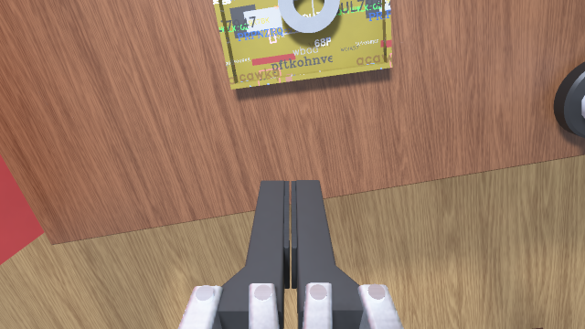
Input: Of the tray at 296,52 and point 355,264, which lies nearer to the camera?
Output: the tray at 296,52
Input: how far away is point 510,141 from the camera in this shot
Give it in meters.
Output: about 0.396 m
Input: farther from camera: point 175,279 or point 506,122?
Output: point 175,279
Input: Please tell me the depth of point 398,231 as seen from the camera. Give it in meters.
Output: about 1.528 m
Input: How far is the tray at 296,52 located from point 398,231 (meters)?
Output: about 1.326 m
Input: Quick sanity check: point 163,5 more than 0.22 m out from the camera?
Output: yes
